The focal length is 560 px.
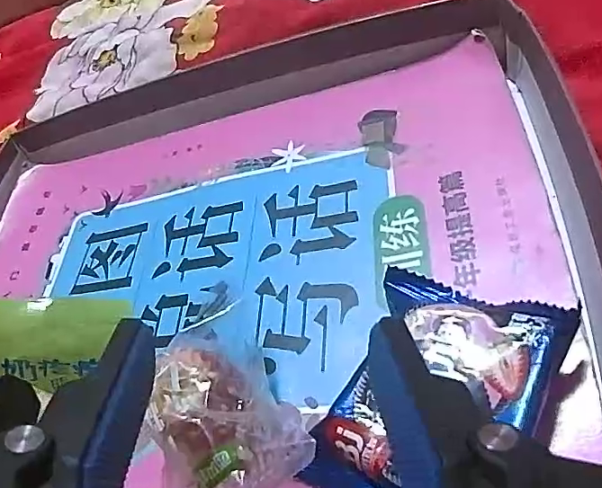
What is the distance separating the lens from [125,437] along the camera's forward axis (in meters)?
0.094

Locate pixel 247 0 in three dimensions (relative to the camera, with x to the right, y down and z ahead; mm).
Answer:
(-32, -152, 322)

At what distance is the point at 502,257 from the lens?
175 millimetres

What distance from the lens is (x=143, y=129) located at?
29.6 cm

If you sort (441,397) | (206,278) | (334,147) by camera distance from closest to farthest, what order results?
(441,397) → (206,278) → (334,147)

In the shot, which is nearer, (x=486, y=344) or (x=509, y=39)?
(x=486, y=344)

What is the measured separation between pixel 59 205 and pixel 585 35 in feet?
0.936

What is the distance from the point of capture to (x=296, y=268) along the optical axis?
0.671ft

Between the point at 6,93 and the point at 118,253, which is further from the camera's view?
the point at 6,93

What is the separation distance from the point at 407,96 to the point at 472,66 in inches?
1.30

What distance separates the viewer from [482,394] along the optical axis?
125mm

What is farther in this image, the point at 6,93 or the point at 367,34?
the point at 6,93

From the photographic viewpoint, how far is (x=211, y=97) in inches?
11.12

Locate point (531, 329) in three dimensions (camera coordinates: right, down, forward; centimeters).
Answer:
(5.7, 2.2, 12.9)

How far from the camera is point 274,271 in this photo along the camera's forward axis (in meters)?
0.207

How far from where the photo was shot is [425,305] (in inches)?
5.79

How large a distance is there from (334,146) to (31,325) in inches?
5.68

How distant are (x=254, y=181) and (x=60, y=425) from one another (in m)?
0.171

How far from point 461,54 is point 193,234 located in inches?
5.71

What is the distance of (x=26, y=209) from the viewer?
29.6cm

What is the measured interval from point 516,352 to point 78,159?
0.271 meters

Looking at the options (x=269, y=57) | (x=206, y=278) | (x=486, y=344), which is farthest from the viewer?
(x=269, y=57)

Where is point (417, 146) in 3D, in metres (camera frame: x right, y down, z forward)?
(0.048, -0.039, 0.219)
